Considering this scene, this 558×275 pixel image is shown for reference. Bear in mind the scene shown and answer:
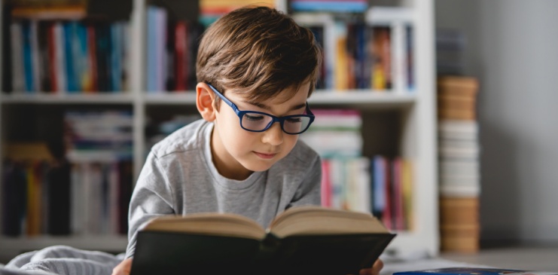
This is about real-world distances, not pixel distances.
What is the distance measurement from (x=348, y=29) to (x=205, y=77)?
1071 millimetres

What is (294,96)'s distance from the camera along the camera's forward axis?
3.23 feet

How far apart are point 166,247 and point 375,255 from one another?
0.97 ft

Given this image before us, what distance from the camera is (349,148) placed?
2.04 m

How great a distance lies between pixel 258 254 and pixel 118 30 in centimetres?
152

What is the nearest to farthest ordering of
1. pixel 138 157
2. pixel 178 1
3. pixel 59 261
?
pixel 59 261 → pixel 138 157 → pixel 178 1

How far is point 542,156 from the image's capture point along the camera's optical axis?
93.9 inches

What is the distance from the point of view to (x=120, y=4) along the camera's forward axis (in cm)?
233

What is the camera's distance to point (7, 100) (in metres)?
1.98

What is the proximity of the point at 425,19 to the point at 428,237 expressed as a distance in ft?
2.39

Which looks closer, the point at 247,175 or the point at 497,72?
the point at 247,175

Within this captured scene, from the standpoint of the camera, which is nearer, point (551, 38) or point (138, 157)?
point (138, 157)

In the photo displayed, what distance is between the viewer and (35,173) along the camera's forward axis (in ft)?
6.58

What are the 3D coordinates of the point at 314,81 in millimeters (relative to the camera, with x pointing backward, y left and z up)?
(-1082, -64, 101)

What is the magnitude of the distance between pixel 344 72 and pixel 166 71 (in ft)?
2.00

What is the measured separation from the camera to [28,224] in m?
2.00

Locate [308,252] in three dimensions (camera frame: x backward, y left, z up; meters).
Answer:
(-0.72, -0.04, -0.14)

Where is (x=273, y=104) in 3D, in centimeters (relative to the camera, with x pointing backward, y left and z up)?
(-97, 1, 5)

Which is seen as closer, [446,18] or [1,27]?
[1,27]

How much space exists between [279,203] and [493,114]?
145cm

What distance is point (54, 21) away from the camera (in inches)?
80.5

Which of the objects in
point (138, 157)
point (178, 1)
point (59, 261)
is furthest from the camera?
point (178, 1)

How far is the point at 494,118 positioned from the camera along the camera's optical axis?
94.0 inches
